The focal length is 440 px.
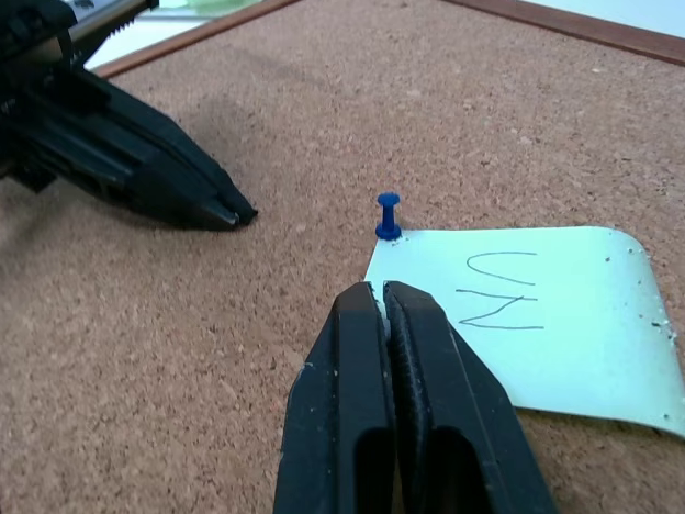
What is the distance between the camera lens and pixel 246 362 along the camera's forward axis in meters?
0.109

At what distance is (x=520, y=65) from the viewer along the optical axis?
187 millimetres

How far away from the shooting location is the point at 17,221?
0.525 feet

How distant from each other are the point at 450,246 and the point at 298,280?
4.5cm

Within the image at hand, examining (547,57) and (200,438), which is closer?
(200,438)

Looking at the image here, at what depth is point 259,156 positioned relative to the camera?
0.548ft

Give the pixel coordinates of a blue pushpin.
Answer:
(386, 216)

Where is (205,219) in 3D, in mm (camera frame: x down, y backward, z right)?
(-12, -137, -44)

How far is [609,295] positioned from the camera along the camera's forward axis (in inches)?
4.12

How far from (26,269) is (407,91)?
15.9 cm

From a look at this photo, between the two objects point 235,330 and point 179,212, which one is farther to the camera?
point 179,212

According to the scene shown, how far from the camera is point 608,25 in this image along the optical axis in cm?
19.9

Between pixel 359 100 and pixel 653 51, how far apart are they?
123 millimetres

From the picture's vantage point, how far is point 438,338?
74 millimetres

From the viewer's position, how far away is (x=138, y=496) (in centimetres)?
9.0

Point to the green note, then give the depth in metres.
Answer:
(538, 312), 0.105 metres

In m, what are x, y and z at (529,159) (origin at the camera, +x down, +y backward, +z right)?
(-0.033, -0.146, 0.063)

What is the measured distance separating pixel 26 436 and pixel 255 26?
24.0cm

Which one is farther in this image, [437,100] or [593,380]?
[437,100]
